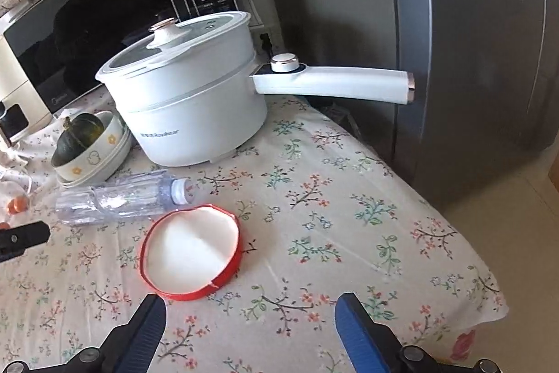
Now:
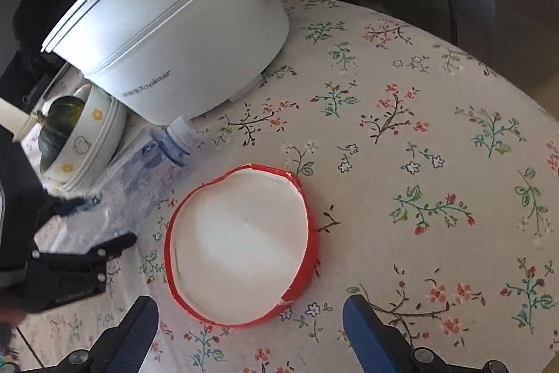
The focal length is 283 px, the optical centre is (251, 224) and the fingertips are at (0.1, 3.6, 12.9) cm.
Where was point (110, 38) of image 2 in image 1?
[148, 97]
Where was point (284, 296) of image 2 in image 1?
[210, 282]
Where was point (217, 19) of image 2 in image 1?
[218, 106]
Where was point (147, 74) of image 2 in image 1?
[163, 128]
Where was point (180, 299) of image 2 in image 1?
[144, 277]
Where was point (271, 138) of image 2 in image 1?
[229, 193]
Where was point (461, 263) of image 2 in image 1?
[327, 283]
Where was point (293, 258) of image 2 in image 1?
[222, 263]
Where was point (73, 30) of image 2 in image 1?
[126, 80]
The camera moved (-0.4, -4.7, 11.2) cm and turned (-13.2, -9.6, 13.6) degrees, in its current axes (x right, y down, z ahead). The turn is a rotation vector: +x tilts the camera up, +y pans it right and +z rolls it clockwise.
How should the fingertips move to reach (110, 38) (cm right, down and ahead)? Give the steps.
Same point in image 1: (148, 97)
Lens distortion: too large to triangulate
Depth: about 16.4 cm
Right of the camera: about -10.9 cm
Down from the camera: about -14.3 cm
Offset = (right, down, depth) - fingertips = (-10.9, -14.3, 16.4) - (0.1, 3.6, 12.9) = (-11.0, -17.9, 3.5) cm
Between the fingers? no
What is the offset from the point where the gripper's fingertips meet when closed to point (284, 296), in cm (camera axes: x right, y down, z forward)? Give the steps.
Same point in image 1: (210, 282)
Lens distortion: small
With the camera's turn undone = (210, 282) rotated by (13.2, 9.6, -13.6) degrees = (265, 218)
Disparity in y = 218 - 296 = -78 px
Pixels from centre = 218 - 224 = -6 px
Depth = (focal length * move down - pixels from centre * move ahead) / disparity = (283 * (-4.7) - (-6) * 11.2) / (-78) = (-1330.1 - (-67.2)) / (-78) = -1262.9 / (-78) = 16.2 cm
Right of the camera: about 1.9 cm
Down from the camera: about 4.3 cm
Offset = (right, down, depth) - fingertips = (1.9, 4.3, 16.2) - (0.1, 3.6, 12.9) = (1.8, 0.7, 3.3) cm
Between the fingers? no
